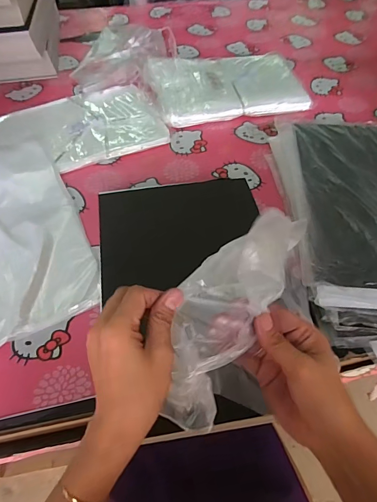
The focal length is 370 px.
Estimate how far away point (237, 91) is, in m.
0.819
